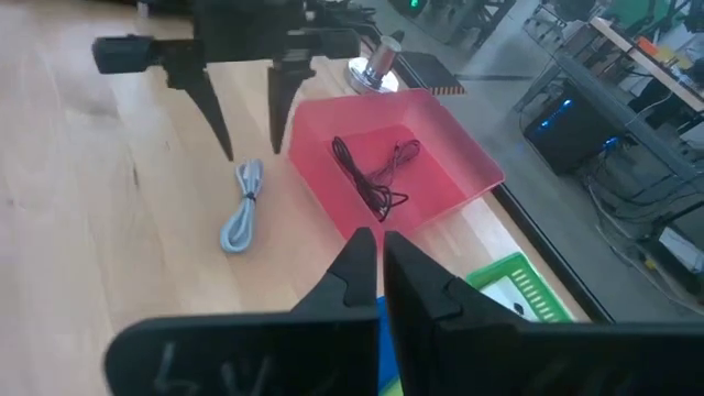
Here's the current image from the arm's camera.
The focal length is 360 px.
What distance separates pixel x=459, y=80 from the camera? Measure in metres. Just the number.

3.099

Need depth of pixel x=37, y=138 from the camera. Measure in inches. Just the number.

12.5

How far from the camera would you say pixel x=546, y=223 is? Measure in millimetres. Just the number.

2351

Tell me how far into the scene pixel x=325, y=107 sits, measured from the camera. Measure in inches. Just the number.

16.8

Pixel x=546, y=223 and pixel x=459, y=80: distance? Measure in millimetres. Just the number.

1445

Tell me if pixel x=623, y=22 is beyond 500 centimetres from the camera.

nope

